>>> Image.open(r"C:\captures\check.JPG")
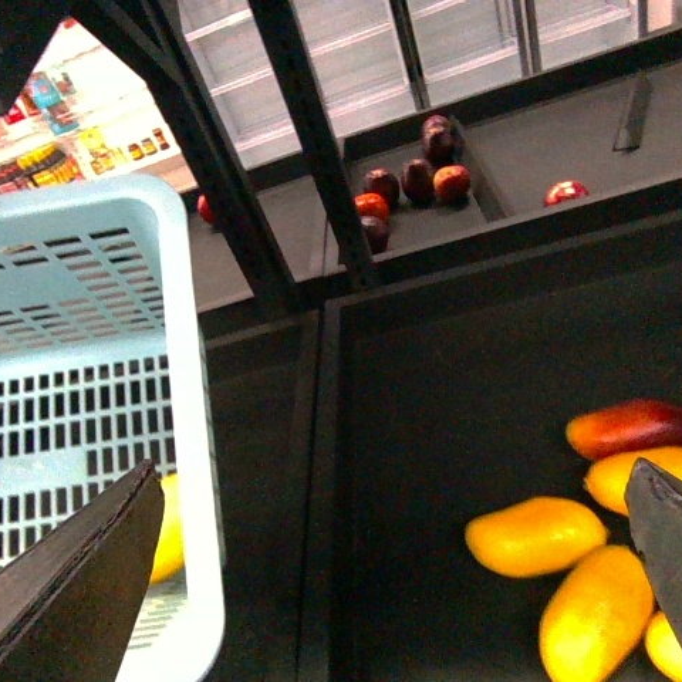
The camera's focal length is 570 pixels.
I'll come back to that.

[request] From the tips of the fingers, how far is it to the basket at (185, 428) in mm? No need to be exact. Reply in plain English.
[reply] 226 mm.
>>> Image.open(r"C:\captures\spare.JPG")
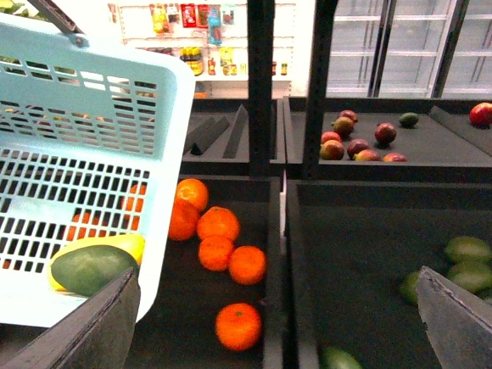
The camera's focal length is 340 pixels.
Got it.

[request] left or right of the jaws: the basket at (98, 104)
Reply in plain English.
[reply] The basket at (98, 104)? left.
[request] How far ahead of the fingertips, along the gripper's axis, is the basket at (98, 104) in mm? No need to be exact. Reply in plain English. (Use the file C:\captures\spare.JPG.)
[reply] Approximately 353 mm.
